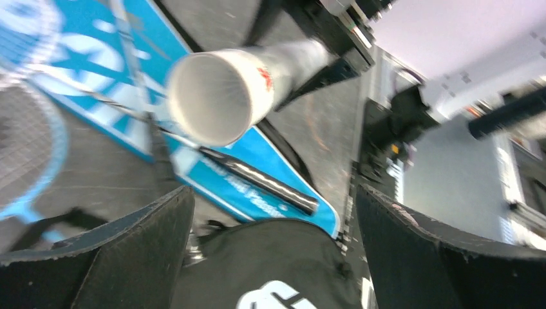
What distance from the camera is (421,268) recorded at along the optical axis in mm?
81

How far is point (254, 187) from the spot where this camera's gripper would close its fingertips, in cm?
27.7

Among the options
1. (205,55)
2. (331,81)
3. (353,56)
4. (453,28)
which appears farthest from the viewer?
(453,28)

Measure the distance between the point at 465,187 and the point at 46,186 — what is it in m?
0.825

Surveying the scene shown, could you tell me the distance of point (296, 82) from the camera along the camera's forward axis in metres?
0.307

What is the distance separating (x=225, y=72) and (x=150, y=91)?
0.240 meters

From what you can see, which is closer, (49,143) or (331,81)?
(331,81)

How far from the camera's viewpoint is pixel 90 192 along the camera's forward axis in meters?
0.338

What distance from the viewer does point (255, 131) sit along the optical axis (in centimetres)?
46.3

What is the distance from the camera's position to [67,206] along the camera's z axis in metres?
0.322

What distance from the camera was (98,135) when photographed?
36.5cm

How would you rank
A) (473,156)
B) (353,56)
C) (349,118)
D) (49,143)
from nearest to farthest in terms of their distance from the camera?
(353,56) → (49,143) → (349,118) → (473,156)

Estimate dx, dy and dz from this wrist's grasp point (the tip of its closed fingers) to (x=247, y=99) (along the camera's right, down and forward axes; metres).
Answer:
(-0.018, -0.057, 0.040)

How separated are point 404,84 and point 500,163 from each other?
384 mm

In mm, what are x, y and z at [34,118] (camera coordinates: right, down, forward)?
(-289, -44, 328)

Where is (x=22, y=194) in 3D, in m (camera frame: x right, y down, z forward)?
(-0.272, 0.041, 0.294)

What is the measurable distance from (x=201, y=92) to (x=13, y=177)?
25.0 cm

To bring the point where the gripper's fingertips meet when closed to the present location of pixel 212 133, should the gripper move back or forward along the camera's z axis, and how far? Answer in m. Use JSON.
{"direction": "forward", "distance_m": 0.061}

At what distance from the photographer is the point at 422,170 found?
2.088ft

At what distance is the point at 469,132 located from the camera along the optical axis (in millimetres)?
795

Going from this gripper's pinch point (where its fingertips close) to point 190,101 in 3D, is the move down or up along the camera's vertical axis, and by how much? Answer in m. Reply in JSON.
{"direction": "up", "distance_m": 0.060}

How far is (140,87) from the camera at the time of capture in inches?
15.59

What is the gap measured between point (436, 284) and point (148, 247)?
0.089 metres

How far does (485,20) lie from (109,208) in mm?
835

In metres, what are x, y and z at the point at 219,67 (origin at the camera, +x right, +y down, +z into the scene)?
(-0.042, -0.065, 0.204)

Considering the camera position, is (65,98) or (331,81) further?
(65,98)

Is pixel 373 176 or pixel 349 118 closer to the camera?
pixel 373 176
